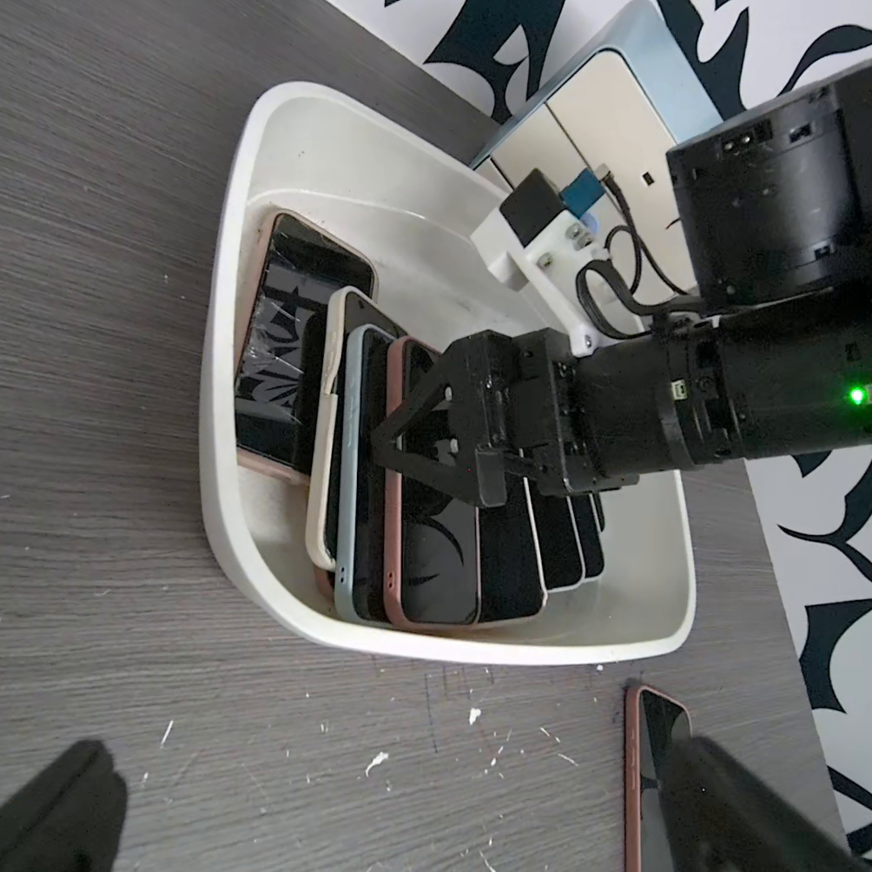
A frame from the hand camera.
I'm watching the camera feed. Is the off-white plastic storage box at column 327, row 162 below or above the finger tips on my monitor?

above

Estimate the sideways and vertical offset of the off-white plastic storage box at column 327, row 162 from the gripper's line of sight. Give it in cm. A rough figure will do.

left: 3, then up: 7

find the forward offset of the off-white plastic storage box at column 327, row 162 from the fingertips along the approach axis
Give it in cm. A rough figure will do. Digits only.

33

